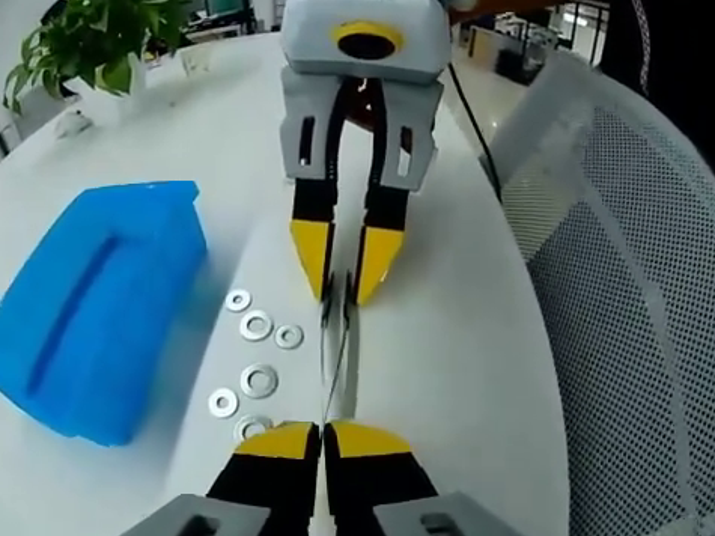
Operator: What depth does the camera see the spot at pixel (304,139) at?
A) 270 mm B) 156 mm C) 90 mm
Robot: B
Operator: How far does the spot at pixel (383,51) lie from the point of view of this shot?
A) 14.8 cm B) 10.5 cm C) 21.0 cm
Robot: B
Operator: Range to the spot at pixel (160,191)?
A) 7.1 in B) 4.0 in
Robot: A
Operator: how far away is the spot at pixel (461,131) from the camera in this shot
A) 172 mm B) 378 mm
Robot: B
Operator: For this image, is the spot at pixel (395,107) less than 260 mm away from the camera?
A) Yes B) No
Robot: A
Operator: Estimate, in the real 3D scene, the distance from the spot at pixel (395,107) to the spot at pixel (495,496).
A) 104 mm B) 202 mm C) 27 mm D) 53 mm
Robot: B
